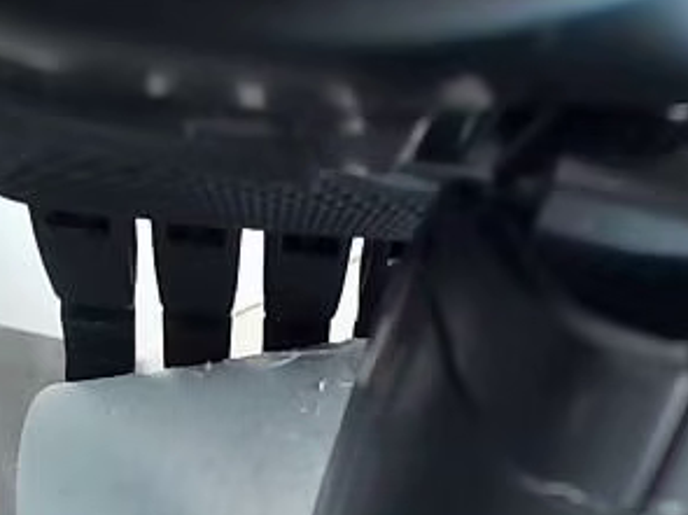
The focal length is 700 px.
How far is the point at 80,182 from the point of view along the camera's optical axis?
74 mm

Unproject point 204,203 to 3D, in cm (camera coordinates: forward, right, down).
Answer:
(8.5, -1.6, -0.6)

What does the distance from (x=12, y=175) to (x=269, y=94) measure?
38mm

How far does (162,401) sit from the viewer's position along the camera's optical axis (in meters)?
0.111

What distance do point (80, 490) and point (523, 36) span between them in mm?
89

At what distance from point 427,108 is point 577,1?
0.011 meters

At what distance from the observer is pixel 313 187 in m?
0.060

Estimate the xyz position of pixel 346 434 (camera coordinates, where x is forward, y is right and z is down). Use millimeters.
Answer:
(60, 0, 15)

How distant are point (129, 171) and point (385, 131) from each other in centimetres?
2.4

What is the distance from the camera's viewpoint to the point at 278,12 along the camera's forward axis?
4.9 centimetres

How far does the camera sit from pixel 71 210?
0.338 feet

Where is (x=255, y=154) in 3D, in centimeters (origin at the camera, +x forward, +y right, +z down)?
(5.4, -0.7, -0.7)

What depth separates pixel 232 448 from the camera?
104 mm

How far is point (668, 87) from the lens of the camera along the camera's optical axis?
0.179 ft

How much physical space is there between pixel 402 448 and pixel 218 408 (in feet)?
0.206

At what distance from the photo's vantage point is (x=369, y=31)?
0.050 meters

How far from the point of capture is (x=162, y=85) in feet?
0.163
